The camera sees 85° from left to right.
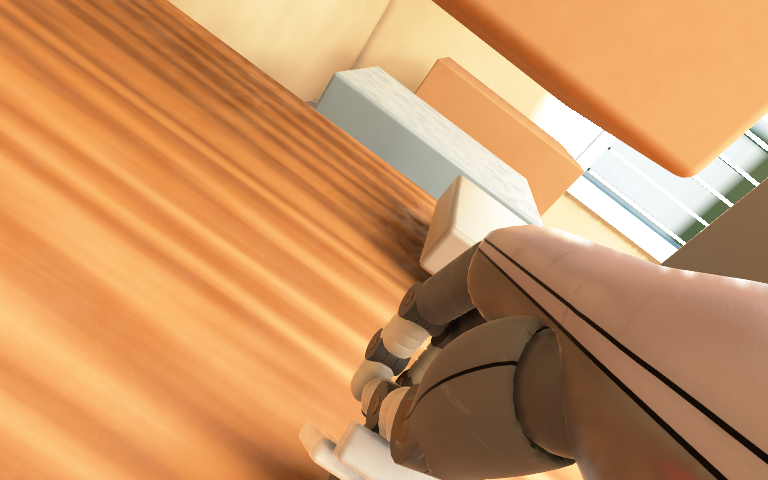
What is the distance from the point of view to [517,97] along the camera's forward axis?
2.34m

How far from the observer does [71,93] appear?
1.074 feet

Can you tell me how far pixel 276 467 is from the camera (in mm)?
206

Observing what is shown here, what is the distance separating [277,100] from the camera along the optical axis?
57.0cm

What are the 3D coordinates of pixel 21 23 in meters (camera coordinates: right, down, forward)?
(-0.309, -0.184, 0.358)

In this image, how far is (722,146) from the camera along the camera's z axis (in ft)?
0.72

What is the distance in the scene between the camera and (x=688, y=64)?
207 mm

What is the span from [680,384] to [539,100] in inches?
99.97

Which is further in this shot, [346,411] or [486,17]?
[346,411]

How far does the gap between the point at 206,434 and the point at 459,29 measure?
8.029ft

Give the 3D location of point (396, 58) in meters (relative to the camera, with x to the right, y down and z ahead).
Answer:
(0.071, -1.029, 2.383)

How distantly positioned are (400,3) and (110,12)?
210.3cm

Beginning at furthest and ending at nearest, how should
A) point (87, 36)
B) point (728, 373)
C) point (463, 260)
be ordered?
1. point (87, 36)
2. point (463, 260)
3. point (728, 373)

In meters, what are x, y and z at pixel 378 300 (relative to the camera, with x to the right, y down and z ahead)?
(-0.005, 0.052, 0.360)

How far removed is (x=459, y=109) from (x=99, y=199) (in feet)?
5.03

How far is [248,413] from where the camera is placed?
8.58 inches

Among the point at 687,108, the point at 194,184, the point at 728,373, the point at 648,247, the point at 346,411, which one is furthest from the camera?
the point at 648,247

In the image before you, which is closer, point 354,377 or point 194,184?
point 354,377

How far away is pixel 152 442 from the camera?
0.600 ft

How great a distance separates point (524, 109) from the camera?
235.3 cm

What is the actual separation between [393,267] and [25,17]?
395mm

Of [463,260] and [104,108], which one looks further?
[104,108]

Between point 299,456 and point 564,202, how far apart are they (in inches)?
101.50
